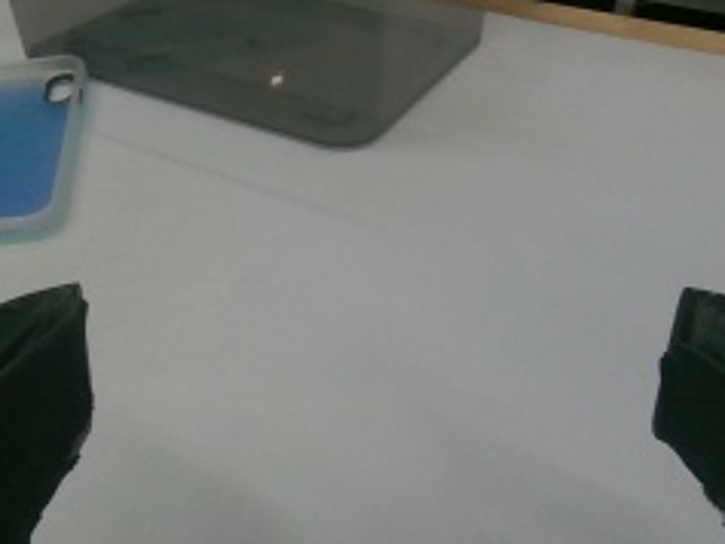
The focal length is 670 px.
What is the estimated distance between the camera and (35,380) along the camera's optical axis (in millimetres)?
72

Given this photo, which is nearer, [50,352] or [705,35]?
[50,352]

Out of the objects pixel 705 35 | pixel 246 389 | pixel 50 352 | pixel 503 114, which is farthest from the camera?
pixel 705 35

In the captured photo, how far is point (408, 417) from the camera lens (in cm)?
19.0

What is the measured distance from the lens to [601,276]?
0.24 m

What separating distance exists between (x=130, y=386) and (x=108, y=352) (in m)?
0.02

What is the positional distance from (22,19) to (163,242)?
0.635 ft

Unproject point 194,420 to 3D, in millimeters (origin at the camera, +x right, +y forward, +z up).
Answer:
(-48, 185, -42)

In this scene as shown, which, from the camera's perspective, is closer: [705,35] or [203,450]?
[203,450]

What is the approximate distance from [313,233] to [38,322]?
17.8 cm

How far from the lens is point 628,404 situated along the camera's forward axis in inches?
7.77

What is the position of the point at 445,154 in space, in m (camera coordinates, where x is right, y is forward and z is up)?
(0.036, 0.299, 0.052)

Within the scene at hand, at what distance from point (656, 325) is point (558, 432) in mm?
59

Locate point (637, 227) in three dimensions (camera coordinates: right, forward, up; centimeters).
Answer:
(10.4, 26.2, 1.7)

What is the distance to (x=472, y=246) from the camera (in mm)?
249

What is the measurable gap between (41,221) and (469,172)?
0.17 metres

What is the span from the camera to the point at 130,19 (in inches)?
12.10

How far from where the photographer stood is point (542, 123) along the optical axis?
323 millimetres

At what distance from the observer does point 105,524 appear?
0.524 feet

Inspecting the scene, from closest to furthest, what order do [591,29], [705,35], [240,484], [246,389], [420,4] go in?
[240,484]
[246,389]
[420,4]
[591,29]
[705,35]

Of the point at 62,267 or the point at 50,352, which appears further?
the point at 62,267

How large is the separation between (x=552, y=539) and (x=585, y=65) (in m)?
0.29

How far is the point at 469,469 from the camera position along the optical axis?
0.18m
